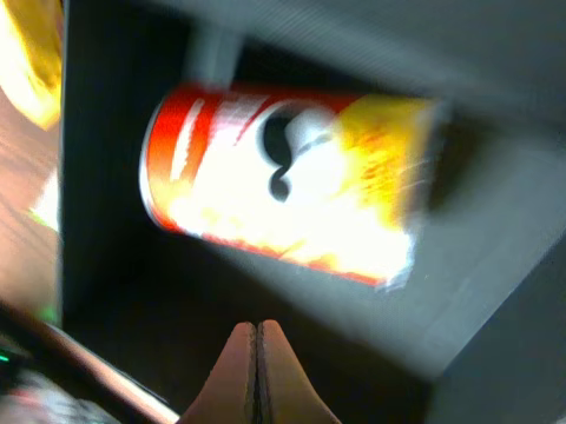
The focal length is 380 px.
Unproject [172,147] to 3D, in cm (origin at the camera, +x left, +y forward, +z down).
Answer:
(4.1, 13.9, -2.4)

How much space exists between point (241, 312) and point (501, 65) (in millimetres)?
192

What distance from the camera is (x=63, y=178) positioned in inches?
6.09

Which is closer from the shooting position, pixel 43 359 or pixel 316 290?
pixel 316 290

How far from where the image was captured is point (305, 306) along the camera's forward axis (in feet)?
0.747

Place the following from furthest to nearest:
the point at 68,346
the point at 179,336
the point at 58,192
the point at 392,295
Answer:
the point at 68,346, the point at 179,336, the point at 392,295, the point at 58,192

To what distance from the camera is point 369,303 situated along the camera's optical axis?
0.209 meters

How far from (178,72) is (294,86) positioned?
0.061 m

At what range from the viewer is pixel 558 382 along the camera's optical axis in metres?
0.132

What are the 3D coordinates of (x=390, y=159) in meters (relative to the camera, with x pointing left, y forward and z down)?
(-0.031, 0.115, -0.015)

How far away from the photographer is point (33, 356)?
14.53 inches

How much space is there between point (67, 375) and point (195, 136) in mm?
352

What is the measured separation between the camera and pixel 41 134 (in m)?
0.261

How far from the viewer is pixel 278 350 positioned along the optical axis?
78 mm

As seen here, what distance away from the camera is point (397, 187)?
11.5cm

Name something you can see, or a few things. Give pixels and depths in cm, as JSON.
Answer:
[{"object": "container floor", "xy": [513, 200], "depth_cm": 16.5}, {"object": "can", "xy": [284, 183], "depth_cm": 12.5}]

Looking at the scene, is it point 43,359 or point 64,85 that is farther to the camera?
point 43,359

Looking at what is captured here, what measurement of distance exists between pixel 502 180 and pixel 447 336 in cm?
8.3
